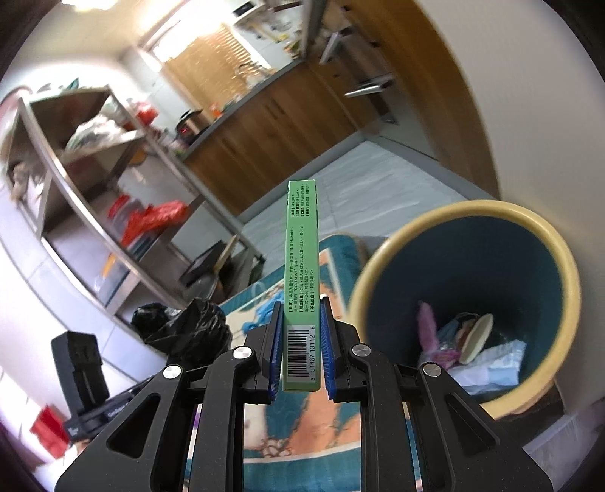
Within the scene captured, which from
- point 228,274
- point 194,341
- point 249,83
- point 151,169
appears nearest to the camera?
point 194,341

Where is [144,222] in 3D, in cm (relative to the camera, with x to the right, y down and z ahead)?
(-50.6, -9.0, 61.7)

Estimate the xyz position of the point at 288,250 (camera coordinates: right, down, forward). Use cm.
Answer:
(-0.8, 0.0, 12.6)

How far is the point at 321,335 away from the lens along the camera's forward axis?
0.338 feet

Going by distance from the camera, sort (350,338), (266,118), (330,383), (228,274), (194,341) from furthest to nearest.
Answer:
(266,118)
(228,274)
(194,341)
(350,338)
(330,383)

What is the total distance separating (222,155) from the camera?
1570 millimetres

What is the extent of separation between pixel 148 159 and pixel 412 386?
171.7 centimetres

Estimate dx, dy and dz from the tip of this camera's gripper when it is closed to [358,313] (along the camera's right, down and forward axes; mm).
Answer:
(60, 33, 117)

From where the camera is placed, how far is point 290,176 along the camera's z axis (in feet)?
5.516

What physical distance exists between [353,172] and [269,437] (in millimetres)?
1275

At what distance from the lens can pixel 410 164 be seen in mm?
915

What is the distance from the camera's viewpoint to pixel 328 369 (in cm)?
7.3

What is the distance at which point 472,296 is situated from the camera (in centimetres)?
30.8

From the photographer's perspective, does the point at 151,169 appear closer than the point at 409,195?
No

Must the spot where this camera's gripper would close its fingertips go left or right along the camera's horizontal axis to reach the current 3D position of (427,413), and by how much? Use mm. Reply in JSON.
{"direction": "right", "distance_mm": 37}

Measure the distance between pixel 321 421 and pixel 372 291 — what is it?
0.534ft

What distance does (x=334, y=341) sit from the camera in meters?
0.084

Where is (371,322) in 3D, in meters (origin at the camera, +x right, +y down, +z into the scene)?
(0.078, 0.082, 0.250)

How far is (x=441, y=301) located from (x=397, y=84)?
56.5 centimetres

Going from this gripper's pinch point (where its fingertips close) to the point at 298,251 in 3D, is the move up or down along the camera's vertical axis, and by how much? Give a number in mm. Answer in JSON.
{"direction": "up", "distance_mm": 36}

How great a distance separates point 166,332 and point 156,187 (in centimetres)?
140.2

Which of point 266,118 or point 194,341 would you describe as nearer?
point 194,341

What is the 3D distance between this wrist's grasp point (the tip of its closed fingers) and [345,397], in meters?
0.066

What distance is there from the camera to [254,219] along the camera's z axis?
1.827m

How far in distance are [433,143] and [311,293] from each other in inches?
26.17

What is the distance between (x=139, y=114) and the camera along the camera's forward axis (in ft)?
3.392

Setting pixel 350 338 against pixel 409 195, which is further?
pixel 409 195
